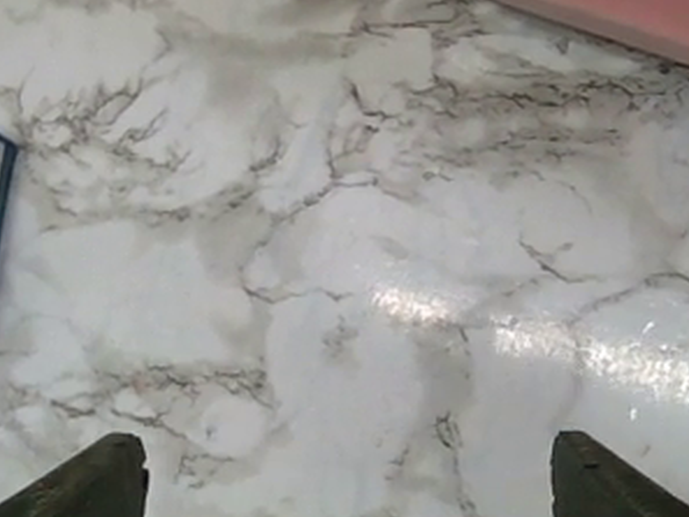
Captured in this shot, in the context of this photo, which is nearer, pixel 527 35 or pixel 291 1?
pixel 527 35

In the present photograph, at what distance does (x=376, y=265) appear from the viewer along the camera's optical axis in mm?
362

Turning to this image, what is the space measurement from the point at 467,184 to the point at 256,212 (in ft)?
0.331

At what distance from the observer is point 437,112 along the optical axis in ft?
1.209

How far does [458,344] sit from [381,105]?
0.112 metres

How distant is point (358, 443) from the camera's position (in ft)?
1.120

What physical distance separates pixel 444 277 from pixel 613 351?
7.2 centimetres

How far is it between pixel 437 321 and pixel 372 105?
0.102 metres

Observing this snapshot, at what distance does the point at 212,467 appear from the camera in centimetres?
37.4

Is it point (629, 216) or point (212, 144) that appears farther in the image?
point (212, 144)

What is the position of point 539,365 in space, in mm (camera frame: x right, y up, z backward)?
(68, -37, -313)

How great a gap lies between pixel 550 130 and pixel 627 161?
0.107 ft

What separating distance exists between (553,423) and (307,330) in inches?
4.39

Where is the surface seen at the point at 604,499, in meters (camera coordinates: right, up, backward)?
(0.033, -0.030, -0.112)

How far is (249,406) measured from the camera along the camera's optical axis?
0.374 m

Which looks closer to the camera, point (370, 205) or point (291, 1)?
point (370, 205)

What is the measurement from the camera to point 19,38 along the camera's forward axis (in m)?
0.539

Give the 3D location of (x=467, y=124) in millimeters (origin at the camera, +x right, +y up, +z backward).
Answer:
(48, 52, -360)

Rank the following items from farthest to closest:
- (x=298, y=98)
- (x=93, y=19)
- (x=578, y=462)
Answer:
(x=93, y=19)
(x=298, y=98)
(x=578, y=462)

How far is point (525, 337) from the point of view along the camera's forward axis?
0.319m

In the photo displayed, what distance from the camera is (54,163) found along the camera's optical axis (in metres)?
0.488

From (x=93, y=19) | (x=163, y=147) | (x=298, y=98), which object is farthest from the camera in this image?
(x=93, y=19)

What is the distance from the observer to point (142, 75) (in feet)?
1.546
